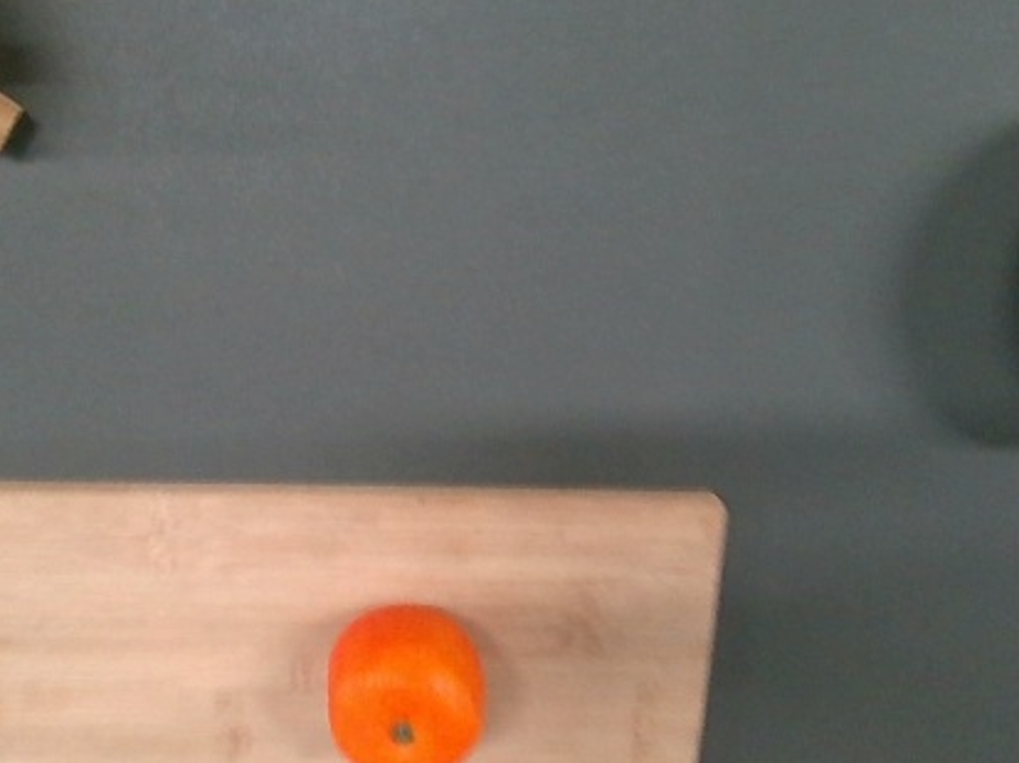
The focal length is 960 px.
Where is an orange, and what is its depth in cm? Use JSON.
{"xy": [405, 665], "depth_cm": 37.2}
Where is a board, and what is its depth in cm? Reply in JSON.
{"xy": [151, 628], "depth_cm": 41.9}
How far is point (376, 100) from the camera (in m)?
0.36
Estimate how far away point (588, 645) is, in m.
0.42
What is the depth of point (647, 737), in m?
0.44
